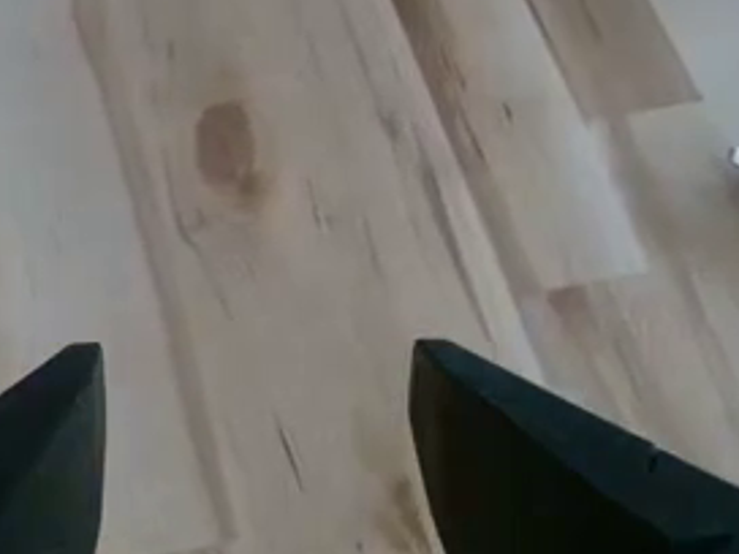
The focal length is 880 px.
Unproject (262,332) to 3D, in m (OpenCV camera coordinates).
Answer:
(-0.028, 0.014, 0.226)

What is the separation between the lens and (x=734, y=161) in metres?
0.280

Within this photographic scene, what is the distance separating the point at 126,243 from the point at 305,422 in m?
0.065

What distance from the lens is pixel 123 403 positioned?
209 millimetres

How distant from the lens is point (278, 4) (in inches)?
10.50

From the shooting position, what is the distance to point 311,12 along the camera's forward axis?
0.269m

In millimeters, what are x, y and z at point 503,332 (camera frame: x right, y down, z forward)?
(34, 14, 246)

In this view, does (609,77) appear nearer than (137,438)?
No

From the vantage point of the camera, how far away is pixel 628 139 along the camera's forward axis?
28.3cm

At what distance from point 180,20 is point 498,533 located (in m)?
0.206

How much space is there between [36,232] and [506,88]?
5.81 inches

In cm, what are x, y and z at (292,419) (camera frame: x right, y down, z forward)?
(-2.0, 3.5, 22.0)

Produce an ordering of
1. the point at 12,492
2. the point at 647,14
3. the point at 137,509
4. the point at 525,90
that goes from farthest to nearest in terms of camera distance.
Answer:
the point at 647,14, the point at 525,90, the point at 137,509, the point at 12,492

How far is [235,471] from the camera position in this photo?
8.31 inches

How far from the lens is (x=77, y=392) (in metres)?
0.085

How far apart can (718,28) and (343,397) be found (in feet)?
0.607

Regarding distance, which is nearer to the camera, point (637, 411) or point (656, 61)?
point (637, 411)

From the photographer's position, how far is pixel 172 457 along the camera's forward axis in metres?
0.208

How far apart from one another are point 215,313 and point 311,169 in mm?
51

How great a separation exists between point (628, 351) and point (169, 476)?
12.7 centimetres

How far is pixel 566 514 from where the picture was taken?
0.253 ft

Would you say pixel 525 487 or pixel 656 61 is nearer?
pixel 525 487

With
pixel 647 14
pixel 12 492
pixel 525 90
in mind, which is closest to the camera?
pixel 12 492
